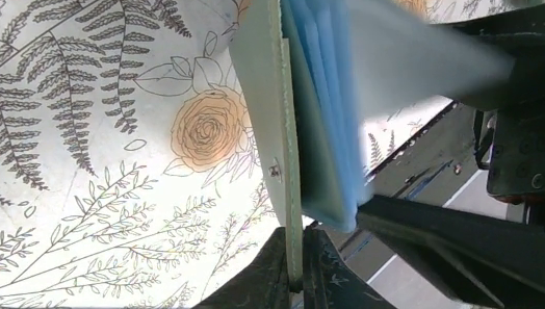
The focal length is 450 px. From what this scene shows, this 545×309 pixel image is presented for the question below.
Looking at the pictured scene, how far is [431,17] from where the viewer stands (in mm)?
291

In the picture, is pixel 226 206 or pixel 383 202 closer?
pixel 383 202

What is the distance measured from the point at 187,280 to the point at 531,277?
0.594 feet

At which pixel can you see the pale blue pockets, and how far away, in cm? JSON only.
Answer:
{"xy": [327, 116], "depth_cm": 10.5}

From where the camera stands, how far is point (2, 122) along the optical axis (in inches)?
6.11

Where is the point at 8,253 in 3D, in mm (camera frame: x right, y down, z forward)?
(-100, 38, 175)

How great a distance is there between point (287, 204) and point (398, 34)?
56 mm

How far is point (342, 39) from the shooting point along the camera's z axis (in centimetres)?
10.5

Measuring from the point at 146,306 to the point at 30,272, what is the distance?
0.07 metres

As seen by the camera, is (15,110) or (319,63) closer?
(319,63)

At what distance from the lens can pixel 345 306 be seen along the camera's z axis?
7.9cm

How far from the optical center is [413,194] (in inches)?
15.09

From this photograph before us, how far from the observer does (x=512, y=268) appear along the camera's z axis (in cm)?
11.5

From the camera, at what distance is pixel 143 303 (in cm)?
23.2

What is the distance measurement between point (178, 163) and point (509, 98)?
5.61 inches

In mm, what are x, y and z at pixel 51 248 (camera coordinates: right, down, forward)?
(-89, 38, 186)

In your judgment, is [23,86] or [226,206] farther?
[226,206]

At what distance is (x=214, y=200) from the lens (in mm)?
234
